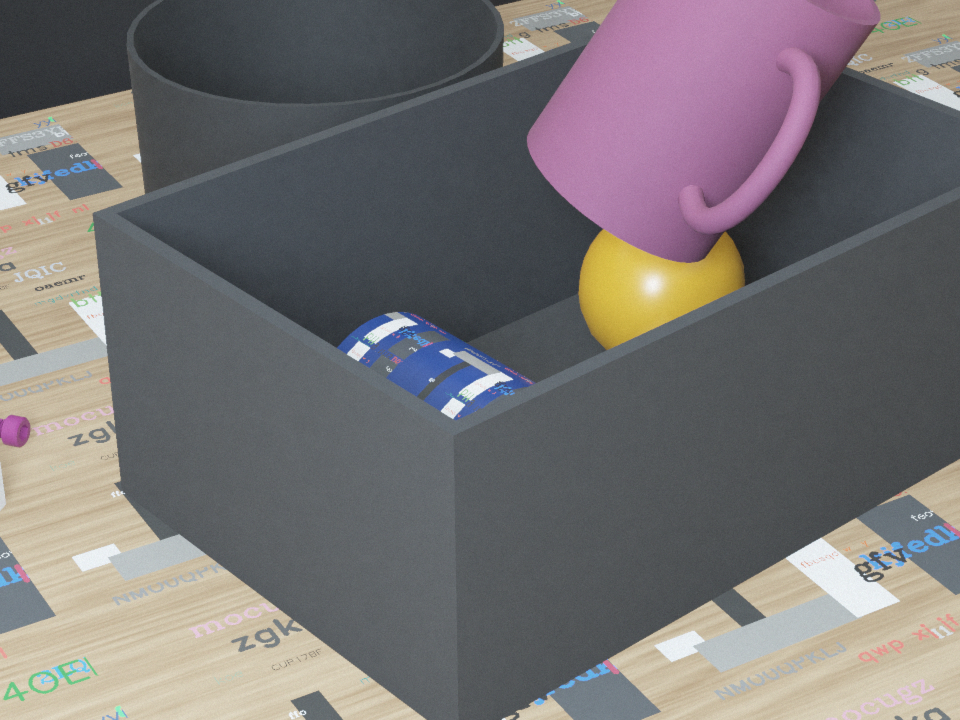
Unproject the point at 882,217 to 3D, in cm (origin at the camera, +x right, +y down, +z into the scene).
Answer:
(16.4, -5.8, 93.6)

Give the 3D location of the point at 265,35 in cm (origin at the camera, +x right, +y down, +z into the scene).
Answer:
(-10.4, -15.8, 111.7)

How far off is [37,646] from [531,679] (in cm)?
17.5

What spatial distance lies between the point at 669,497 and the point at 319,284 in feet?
0.636

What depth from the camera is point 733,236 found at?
1.009 m

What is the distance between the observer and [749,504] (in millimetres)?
813

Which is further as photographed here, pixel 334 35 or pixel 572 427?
pixel 334 35

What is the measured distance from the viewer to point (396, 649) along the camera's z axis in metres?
0.764

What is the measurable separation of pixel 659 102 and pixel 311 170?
0.450 feet

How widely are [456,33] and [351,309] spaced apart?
221 millimetres

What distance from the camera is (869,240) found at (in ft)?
2.624

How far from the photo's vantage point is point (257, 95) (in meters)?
1.129

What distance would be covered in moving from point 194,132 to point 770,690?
37.0 centimetres

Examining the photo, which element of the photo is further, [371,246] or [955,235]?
[371,246]

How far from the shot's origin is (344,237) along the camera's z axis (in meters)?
0.903

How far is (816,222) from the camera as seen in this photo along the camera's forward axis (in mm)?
966

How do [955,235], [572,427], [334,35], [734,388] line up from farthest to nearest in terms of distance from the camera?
[334,35] → [955,235] → [734,388] → [572,427]

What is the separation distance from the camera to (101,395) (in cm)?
94.6

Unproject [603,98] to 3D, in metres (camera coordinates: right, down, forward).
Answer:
(0.046, -0.097, 0.854)

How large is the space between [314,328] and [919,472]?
243 mm

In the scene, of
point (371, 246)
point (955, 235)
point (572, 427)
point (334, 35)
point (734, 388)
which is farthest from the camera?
point (334, 35)

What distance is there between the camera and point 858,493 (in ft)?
2.818
